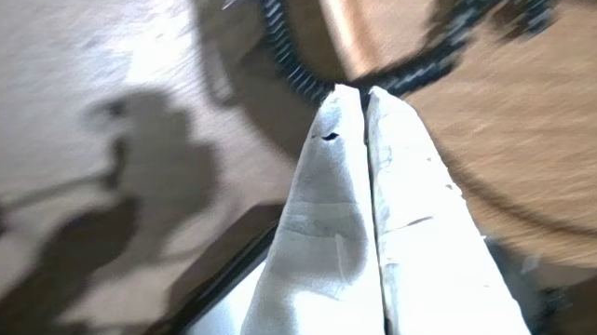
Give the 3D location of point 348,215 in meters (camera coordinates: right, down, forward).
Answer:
(0.008, 0.008, 0.098)

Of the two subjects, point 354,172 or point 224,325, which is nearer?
point 354,172

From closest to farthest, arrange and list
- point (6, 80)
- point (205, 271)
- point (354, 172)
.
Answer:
point (354, 172)
point (6, 80)
point (205, 271)

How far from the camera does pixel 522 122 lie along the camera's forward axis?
1.053ft

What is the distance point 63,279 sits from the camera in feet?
2.806

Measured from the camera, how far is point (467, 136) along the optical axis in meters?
0.315

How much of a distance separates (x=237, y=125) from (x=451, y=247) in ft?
2.595

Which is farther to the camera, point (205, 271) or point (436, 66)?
point (205, 271)

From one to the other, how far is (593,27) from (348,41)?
0.474 ft

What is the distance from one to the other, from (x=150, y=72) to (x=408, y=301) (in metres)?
0.794

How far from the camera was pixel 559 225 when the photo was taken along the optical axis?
0.337 m

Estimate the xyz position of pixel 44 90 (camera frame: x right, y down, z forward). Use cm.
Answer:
(-34.2, -10.5, 80.3)

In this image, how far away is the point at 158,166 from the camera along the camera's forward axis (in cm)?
85.8

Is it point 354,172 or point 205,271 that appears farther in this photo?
point 205,271

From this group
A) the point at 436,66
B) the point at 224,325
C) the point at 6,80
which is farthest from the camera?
the point at 6,80

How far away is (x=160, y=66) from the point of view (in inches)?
32.87

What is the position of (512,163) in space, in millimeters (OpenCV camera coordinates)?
(118, -3, 324)

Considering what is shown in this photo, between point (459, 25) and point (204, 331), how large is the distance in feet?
1.605

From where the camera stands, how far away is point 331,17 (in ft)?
0.909

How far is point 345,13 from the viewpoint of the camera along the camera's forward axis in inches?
10.98

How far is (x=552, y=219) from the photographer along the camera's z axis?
0.335 m

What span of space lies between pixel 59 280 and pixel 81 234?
74mm

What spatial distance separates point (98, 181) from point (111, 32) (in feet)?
0.688
